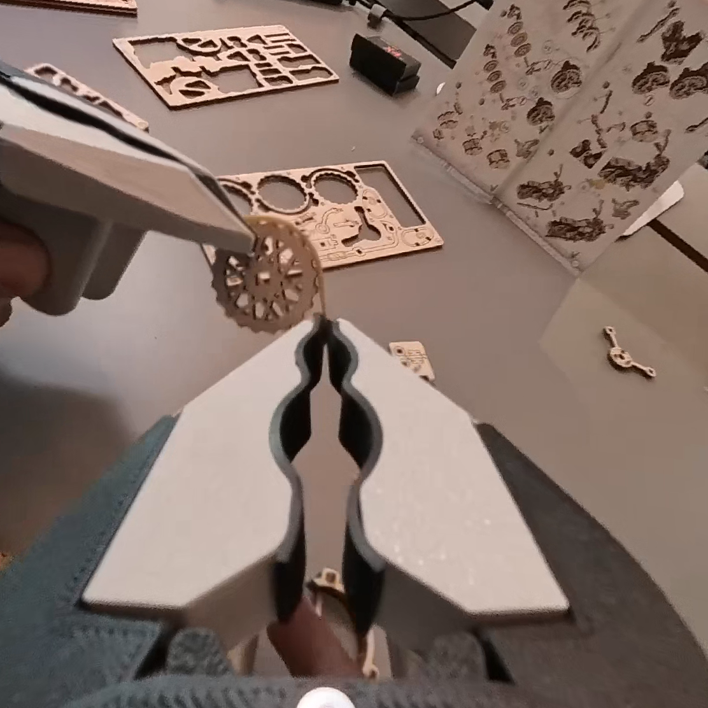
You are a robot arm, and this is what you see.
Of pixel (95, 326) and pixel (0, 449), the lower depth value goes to pixel (0, 449).
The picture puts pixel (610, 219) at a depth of 37.6 centimeters.
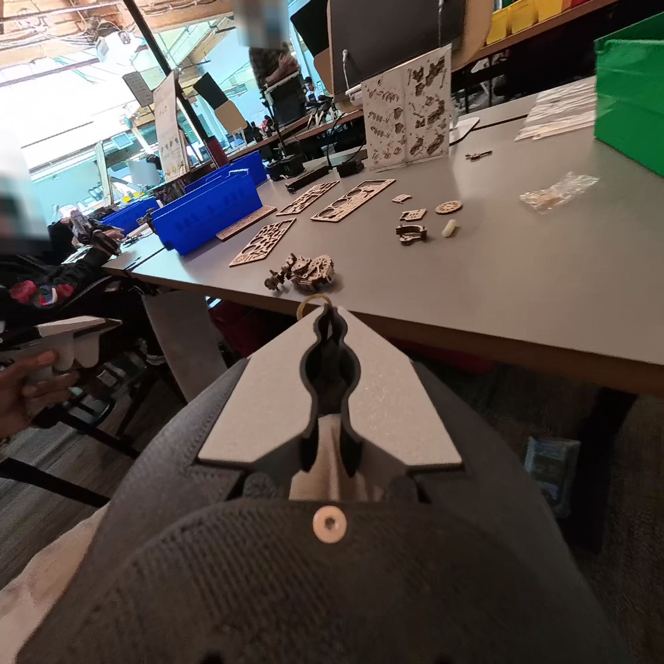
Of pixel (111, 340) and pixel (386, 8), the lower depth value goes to pixel (386, 8).
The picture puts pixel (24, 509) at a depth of 134.4 centimeters.
